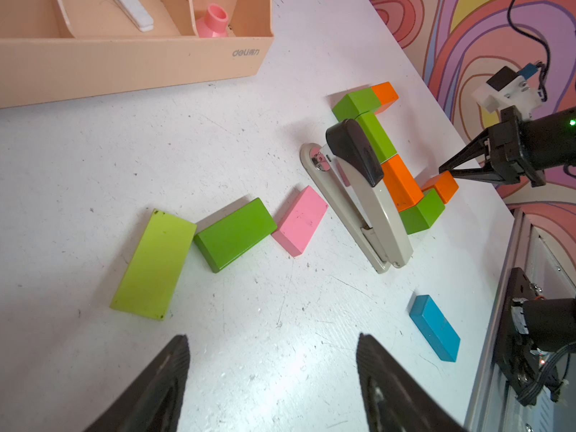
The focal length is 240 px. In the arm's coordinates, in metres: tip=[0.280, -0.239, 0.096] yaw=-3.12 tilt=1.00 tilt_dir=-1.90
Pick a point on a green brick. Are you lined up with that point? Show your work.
Green brick: at (235, 233)
Spot straight below the gripper: (213, 344)
Offset right in the image ≈ 0.004 m
Offset up in the image ≈ 0.068 m
Image right, in the arm's axes = (cos(yaw), sin(yaw)) = (cos(-3.12), sin(-3.12)) = (-1.000, -0.022)
Image up, in the arm's axes = (-sin(yaw), cos(yaw)) = (0.022, -1.000)
Move = offset right × image right + offset up × image up = 0.004 × (-1.000, -0.022) + 0.068 × (0.022, -1.000) = (-0.003, -0.068) m
Goal = tip + move = (0.280, -0.239) + (-0.003, -0.068) = (0.277, -0.307) m
Length of the move = √((-0.003)² + (-0.068)²) = 0.068 m
Lined up (within 0.02 m)? 0.068 ≥ 0.02, so no
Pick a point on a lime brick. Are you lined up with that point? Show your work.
Lime brick: at (154, 263)
Spot straight below the gripper: (213, 344)
Offset right in the image ≈ -0.045 m
Offset up in the image ≈ 0.042 m
Image right, in the arm's axes = (cos(yaw), sin(yaw)) = (cos(-3.12), sin(-3.12)) = (-1.000, -0.022)
Image up, in the arm's axes = (-sin(yaw), cos(yaw)) = (0.022, -1.000)
Move = offset right × image right + offset up × image up = -0.045 × (-1.000, -0.022) + 0.042 × (0.022, -1.000) = (0.046, -0.041) m
Goal = tip + move = (0.280, -0.239) + (0.046, -0.041) = (0.326, -0.280) m
Length of the move = √(0.046² + (-0.041)²) = 0.062 m
Lined up (within 0.02 m)? 0.062 ≥ 0.02, so no
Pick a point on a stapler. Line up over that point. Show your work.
Stapler: at (361, 193)
Spot straight below the gripper: (213, 344)
Offset right in the image ≈ 0.119 m
Offset up in the image ≈ 0.117 m
Image right, in the arm's axes = (cos(yaw), sin(yaw)) = (cos(-3.12), sin(-3.12)) = (-1.000, -0.022)
Image up, in the arm's axes = (-sin(yaw), cos(yaw)) = (0.022, -1.000)
Move = offset right × image right + offset up × image up = 0.119 × (-1.000, -0.022) + 0.117 × (0.022, -1.000) = (-0.116, -0.120) m
Goal = tip + move = (0.280, -0.239) + (-0.116, -0.120) = (0.164, -0.359) m
Length of the move = √((-0.116)² + (-0.120)²) = 0.167 m
Lined up before the move (within 0.02 m)? 0.167 ≥ 0.02, so no
